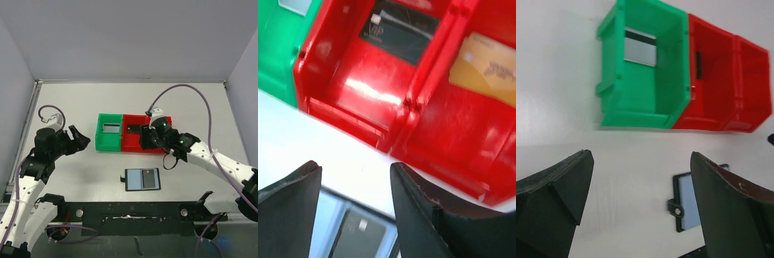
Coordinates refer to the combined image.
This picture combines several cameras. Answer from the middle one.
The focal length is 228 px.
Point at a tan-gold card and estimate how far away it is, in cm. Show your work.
Position in the image: (496, 63)
Opposite edges: (486, 95), (506, 45)
Span in pixels = √((506 - 486)² + (95 - 45)²) = 54 px
Physical span ≈ 5.8 cm
Distance from the camera = focal length × physical span / span in pixels = 228 × 5.8 / 54 = 24.5 cm
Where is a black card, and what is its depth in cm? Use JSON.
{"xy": [398, 29], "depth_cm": 27.5}
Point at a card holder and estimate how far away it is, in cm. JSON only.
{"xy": [327, 219], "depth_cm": 29.7}
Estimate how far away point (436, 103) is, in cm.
26.9
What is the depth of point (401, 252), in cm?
11.3
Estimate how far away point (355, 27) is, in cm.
28.6
